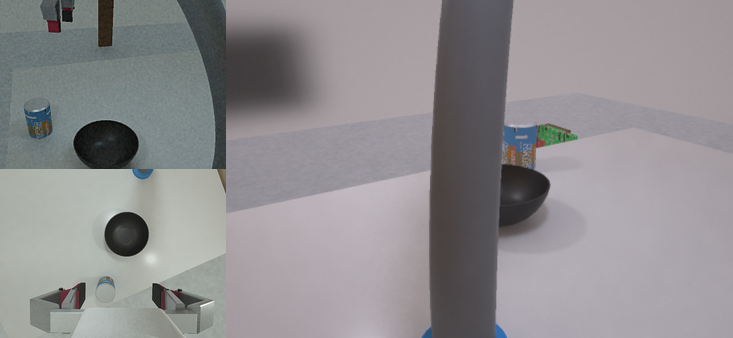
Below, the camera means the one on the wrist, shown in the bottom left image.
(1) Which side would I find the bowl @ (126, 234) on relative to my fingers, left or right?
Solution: My answer: right.
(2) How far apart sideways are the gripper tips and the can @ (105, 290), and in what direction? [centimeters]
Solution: Something like 3.3 centimeters left.
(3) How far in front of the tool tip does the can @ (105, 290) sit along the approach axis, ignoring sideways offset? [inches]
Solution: I'd say 9.6 inches.
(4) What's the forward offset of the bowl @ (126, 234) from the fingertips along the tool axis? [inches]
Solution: About 13.7 inches, forward only.
